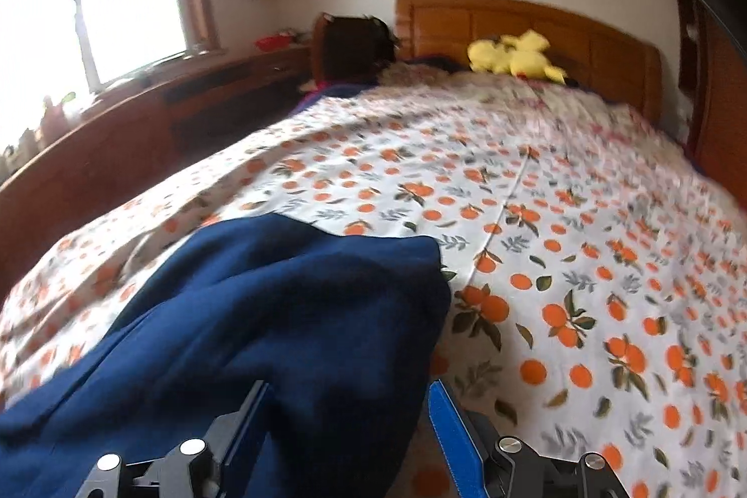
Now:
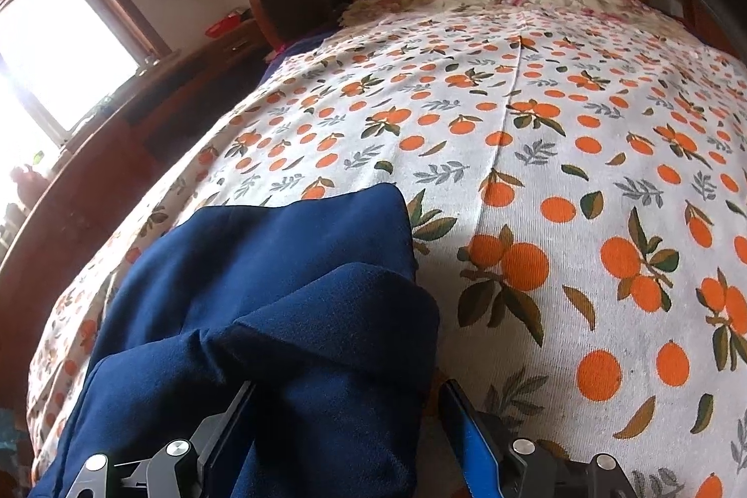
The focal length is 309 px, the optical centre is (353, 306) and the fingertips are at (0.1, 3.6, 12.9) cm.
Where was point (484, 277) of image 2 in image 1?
[470, 309]
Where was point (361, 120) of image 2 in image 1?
[395, 185]
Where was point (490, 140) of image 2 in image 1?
[486, 228]
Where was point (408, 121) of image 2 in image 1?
[431, 198]
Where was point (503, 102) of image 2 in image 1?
[502, 202]
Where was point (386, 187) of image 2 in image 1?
[427, 239]
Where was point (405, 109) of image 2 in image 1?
[429, 186]
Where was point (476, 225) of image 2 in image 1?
[468, 280]
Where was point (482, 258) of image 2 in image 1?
[470, 299]
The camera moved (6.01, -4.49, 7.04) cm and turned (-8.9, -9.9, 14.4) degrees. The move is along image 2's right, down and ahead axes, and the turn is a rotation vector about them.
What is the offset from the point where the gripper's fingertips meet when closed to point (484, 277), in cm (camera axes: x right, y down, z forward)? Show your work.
In image 1: (470, 309)
Lens distortion: small
With the camera's turn undone = (470, 309) rotated by (8.9, 9.9, -14.4) degrees = (529, 219)
Shift in y = 219 - 277 = -58 px
Pixels from centre = 219 - 306 = -87 px
Depth = (focal length × move down - pixels from centre × move ahead) / shift = (309 × (-4.49) - (-87) × 7.04) / (-58) = (-1387.41 - (-612.48)) / (-58) = -774.93 / (-58) = 13.4 cm
Right of the camera ≈ 6.1 cm
Down from the camera ≈ -1.4 cm
From the fingertips = (right, down, depth) - fingertips = (6.1, -1.4, 13.4) - (0.1, 3.6, 12.9) = (6.0, -5.0, 0.5) cm
Is that point where the fingertips would close? no
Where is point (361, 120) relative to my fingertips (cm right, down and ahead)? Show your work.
In image 1: (395, 185)
Lens distortion: significant, but it mostly cancels in the depth
With the camera's turn undone = (395, 185) rotated by (8.9, 9.9, -14.4) degrees = (414, 106)
Shift in x = 414 - 361 = 53 px
Pixels from centre = 414 - 353 = 61 px
Depth = (focal length × move right - pixels from centre × move ahead) / shift = (309 × 6.01 - 61 × 7.04) / 53 = (1857.09 - 429.44) / 53 = 1427.65 / 53 = 26.9 cm
Right of the camera ≈ 0.9 cm
Down from the camera ≈ -18.6 cm
From the fingertips = (right, down, depth) - fingertips = (0.9, -18.6, 26.9) - (0.1, 3.6, 12.9) = (0.8, -22.2, 14.0) cm
Is that point where the fingertips would close? no
